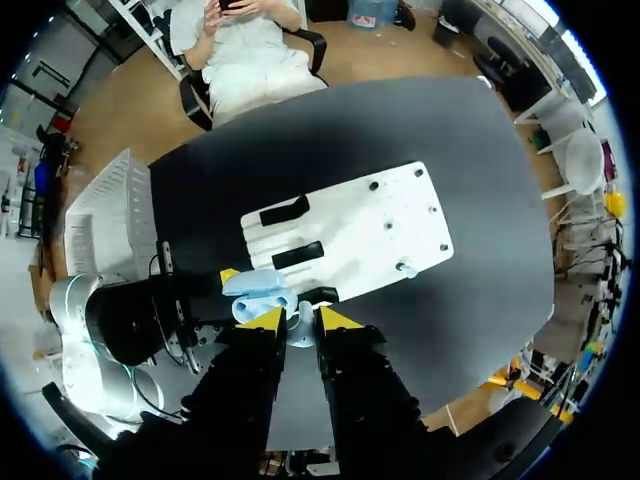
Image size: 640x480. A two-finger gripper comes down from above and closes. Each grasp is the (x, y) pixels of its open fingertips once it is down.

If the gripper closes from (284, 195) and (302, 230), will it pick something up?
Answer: Yes

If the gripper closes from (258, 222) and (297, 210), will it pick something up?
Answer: No

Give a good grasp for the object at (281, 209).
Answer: [[281, 199], [291, 228]]

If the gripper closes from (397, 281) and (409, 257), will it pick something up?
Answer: Yes

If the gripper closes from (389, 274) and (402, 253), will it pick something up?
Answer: No

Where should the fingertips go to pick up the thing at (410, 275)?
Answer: [[398, 280], [411, 259]]

